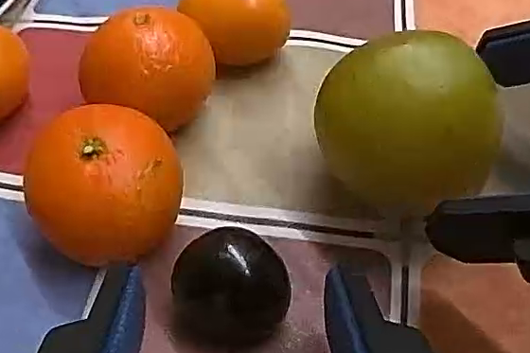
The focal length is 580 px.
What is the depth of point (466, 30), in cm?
20.8
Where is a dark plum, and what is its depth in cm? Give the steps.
Location: (230, 290)
Edges: (170, 290), (291, 290)
Apparent size = 291 − 170 = 121 px
Actual size ≈ 2.7 cm
Depth = focal length × actual size / apparent size = 580 × 2.7 / 121 = 12.9 cm
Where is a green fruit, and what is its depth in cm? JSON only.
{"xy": [409, 117], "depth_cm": 12.6}
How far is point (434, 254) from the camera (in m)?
0.15
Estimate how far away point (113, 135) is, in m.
0.13
